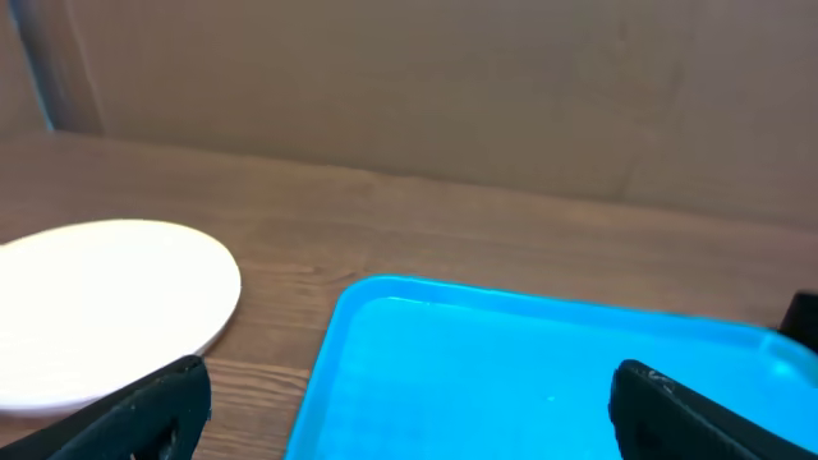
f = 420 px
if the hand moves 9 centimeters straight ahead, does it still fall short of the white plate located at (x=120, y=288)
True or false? True
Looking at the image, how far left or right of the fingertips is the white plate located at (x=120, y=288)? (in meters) Roughly 0.234 meters left for the white plate located at (x=120, y=288).
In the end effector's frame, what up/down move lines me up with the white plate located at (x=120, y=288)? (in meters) For the arm to point straight at the white plate located at (x=120, y=288), its up/down shift in the gripper's frame is 0.115 meters down.
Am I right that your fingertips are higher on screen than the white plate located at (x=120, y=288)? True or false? False.
